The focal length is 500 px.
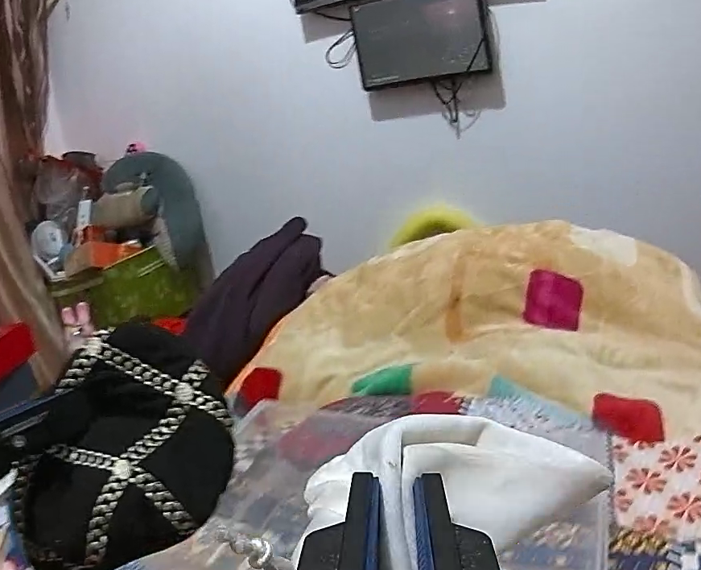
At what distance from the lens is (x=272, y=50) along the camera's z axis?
1.561 m

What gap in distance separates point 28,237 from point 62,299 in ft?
1.325

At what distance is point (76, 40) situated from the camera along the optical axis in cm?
182.2

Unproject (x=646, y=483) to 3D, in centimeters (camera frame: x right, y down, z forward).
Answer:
(27.3, 17.4, 37.3)

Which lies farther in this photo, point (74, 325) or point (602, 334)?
point (74, 325)

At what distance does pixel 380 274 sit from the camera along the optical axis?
839 mm

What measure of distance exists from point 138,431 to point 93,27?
2.260 m

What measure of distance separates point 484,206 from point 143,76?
1410 millimetres

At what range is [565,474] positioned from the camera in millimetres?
120

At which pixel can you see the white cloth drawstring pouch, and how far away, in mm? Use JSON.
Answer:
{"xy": [509, 472], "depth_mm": 124}

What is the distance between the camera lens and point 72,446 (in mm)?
178

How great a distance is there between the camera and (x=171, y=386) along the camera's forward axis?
0.660ft

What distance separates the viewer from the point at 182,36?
1.651 m

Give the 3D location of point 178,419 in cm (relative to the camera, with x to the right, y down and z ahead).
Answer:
(-7.3, 5.4, 19.4)

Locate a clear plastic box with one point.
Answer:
(565, 545)

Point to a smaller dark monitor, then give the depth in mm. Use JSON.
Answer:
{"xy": [420, 38], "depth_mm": 1309}

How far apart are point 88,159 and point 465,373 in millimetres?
1886

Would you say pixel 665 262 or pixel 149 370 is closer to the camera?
pixel 149 370

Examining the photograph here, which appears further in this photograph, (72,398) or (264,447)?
(264,447)

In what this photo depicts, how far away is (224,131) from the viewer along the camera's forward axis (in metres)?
1.733
